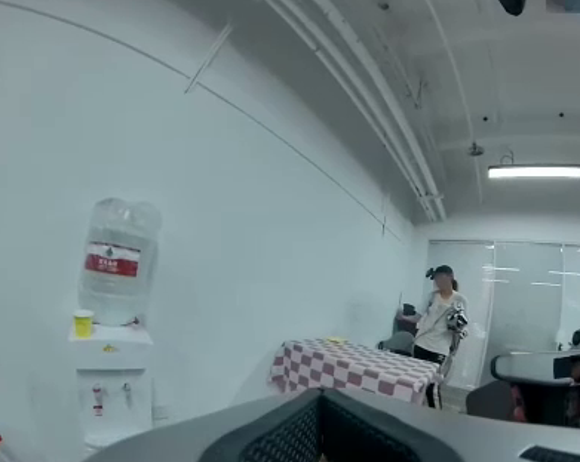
- I'd like the distance from the camera to the dispenser at (116, 378). Roughly is fine.
- 0.6 meters
- Which one is more distant from the lens: the spot at pixel (131, 391) or the spot at pixel (396, 222)?
- the spot at pixel (396, 222)
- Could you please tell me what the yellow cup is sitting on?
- The water dispenser.
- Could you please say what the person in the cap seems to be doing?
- The person seems to be standing behind the checkered table with an arm held out to one side, though the exact task isn't clear.
- So how far away from us is the spot at pixel (241, 307) in this picture? Roughly is fine.
- 1.3 meters
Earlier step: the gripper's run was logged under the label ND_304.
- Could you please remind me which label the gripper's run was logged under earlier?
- The gripper's run was logged under the label ND_304.
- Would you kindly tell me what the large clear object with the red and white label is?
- It is a large water bottle.
- Does the spot at pixel (261, 212) or the spot at pixel (177, 102) sit farther from the camera?
- the spot at pixel (261, 212)
